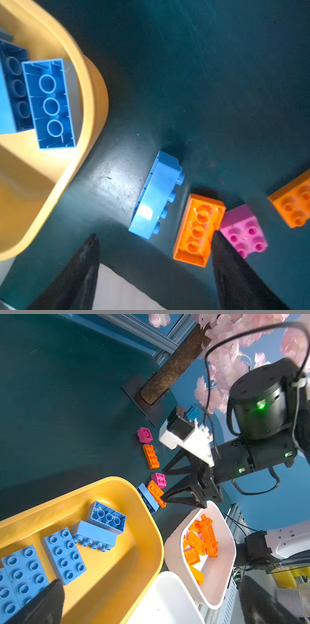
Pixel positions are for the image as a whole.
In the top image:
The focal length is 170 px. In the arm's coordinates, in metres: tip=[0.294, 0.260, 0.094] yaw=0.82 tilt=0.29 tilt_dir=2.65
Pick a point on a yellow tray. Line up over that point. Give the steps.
Yellow tray: at (94, 107)
Where the gripper would land: (153, 199)
Error right in the picture ≈ -0.030 m
Error up in the picture ≈ 0.068 m
Picture right, in the arm's axes = (cos(yaw), sin(yaw)) = (cos(0.82), sin(0.82)) = (0.682, 0.731)
Picture up, in the arm's axes = (-sin(yaw), cos(yaw)) = (-0.731, 0.682)
Move = error right · picture right + error up · picture up = -0.030 · (0.682, 0.731) + 0.068 · (-0.731, 0.682) = (-0.070, 0.024) m
Goal = tip + move = (0.294, 0.260) + (-0.070, 0.024) = (0.224, 0.284) m
Distance to move = √((-0.070)² + 0.024²) = 0.074 m
Lined up to begin with (within 0.02 m)? 0.074 ≥ 0.02, so no
